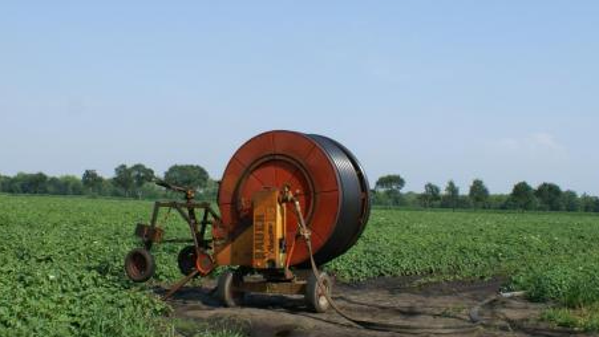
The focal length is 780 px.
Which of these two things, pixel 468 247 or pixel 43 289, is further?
pixel 468 247

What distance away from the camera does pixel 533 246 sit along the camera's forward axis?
92.2 ft

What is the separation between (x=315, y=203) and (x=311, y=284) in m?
1.33

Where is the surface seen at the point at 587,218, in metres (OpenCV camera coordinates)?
(26.30, 4.51, 74.36)

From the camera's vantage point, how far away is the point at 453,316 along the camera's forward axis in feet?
44.6

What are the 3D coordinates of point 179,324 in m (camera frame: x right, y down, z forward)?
(-1.68, 2.18, 10.86)

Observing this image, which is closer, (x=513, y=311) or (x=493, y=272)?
(x=513, y=311)

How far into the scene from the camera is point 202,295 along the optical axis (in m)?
14.7

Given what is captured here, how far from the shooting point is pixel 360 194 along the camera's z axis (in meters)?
13.6

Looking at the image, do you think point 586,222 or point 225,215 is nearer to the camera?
point 225,215

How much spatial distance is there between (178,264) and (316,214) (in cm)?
367

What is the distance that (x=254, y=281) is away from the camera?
1343 cm

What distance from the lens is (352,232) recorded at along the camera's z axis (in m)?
13.5

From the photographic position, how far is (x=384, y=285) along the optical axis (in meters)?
18.4

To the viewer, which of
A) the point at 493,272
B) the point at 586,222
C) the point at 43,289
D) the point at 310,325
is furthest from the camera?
the point at 586,222

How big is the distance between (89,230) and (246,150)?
1379 centimetres

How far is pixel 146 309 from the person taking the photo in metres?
10.6

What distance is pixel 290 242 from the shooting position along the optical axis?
1303cm

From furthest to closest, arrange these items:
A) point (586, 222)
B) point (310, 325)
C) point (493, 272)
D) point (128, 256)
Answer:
point (586, 222) → point (493, 272) → point (128, 256) → point (310, 325)

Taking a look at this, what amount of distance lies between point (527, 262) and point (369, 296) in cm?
900

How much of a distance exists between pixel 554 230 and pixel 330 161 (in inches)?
1187

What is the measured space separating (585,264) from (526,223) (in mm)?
29591

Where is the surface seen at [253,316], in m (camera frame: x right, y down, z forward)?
(-0.74, 2.32, 12.27)
